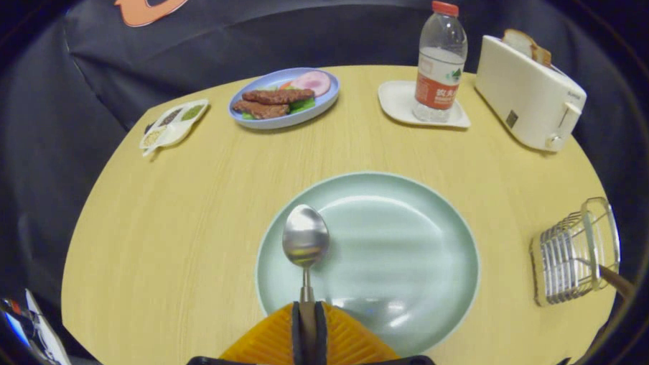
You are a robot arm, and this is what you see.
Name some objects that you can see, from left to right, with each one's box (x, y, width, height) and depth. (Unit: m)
- white divided sauce dish: [139, 99, 70, 57]; 0.396 m
- blue oval plate: [228, 68, 112, 62]; 0.426 m
- brown meat piece: [233, 100, 57, 19]; 0.342 m
- brown meat piece: [242, 89, 73, 16]; 0.346 m
- light green plate: [256, 172, 224, 184]; 0.205 m
- pink ham slice: [291, 71, 40, 26]; 0.392 m
- white divided sauce dish: [378, 80, 93, 48]; 0.348 m

